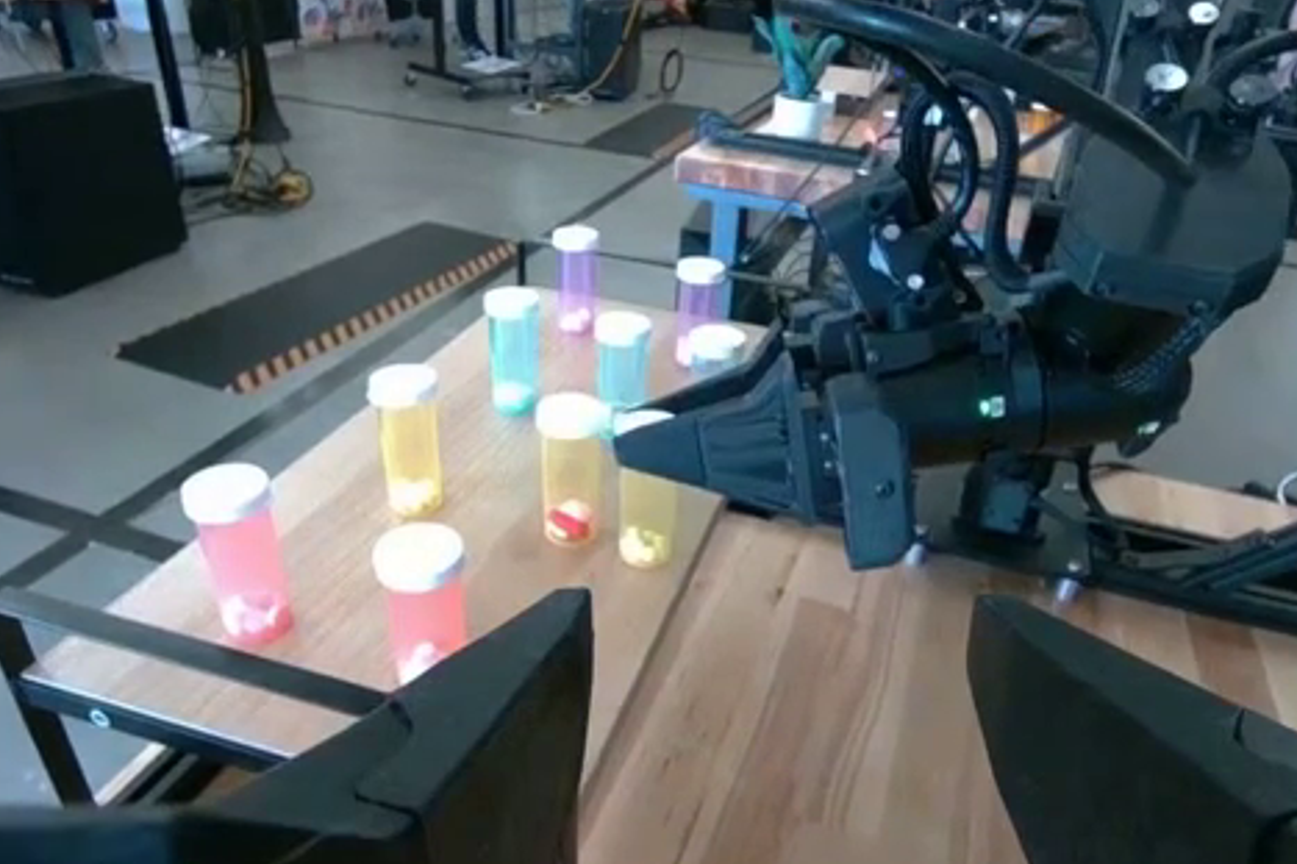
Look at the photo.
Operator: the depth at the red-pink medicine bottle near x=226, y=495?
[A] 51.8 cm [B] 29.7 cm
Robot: B
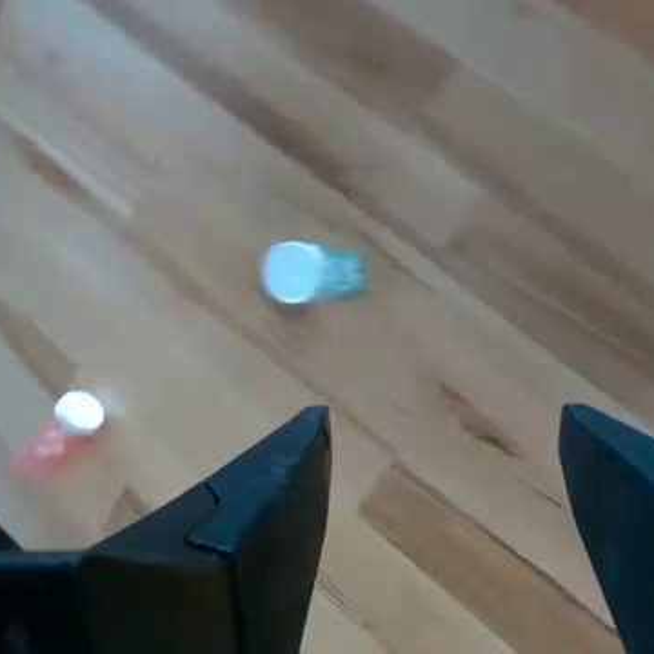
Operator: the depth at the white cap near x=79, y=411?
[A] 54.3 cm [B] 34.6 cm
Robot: B
